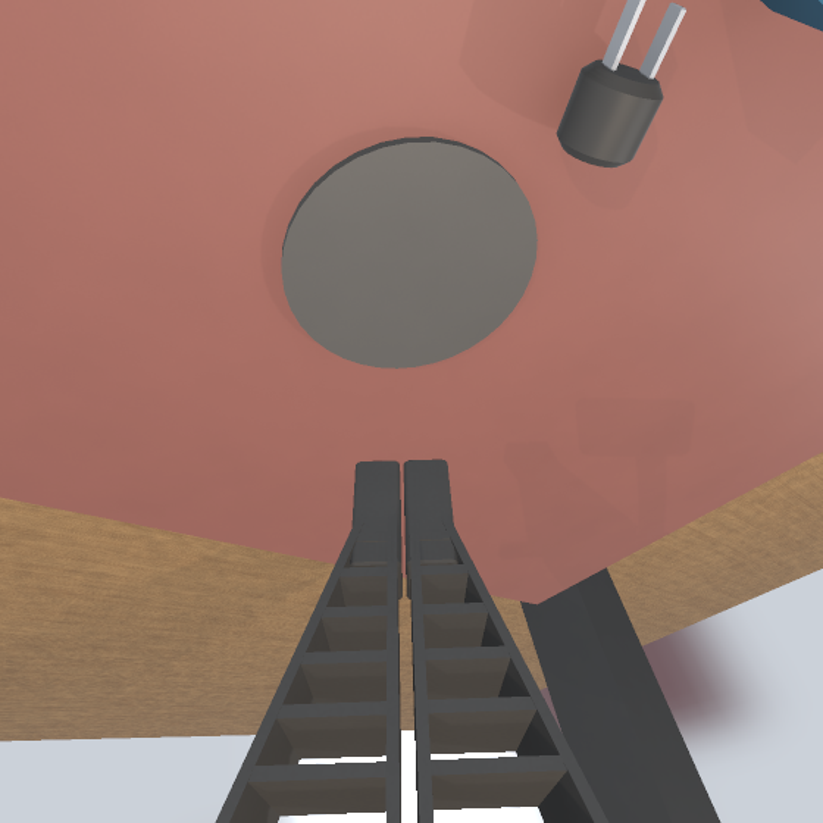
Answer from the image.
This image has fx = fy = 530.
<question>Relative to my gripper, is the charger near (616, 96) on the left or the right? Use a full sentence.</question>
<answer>Horizontally, the charger near (616, 96) is offset from the gripper to the right.</answer>
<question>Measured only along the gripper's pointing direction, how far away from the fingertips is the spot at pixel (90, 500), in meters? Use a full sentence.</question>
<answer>Counting only the direction the gripper points, the spot at pixel (90, 500) is ahead of the jaw tips by 0.09 m.</answer>
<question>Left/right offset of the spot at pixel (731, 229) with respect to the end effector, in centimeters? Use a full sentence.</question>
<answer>The lateral shift required before the jaws line up with the spot at pixel (731, 229) is 14 cm right.</answer>
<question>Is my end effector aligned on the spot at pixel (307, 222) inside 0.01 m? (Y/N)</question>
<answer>N</answer>
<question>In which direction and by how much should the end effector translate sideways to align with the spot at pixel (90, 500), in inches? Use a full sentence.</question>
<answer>I need to move sideways to line up with the spot at pixel (90, 500), and the move is 6 in left.</answer>
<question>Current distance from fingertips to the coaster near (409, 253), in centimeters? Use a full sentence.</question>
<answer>The coaster near (409, 253) is located 10 cm from the end effector's fingertips.</answer>
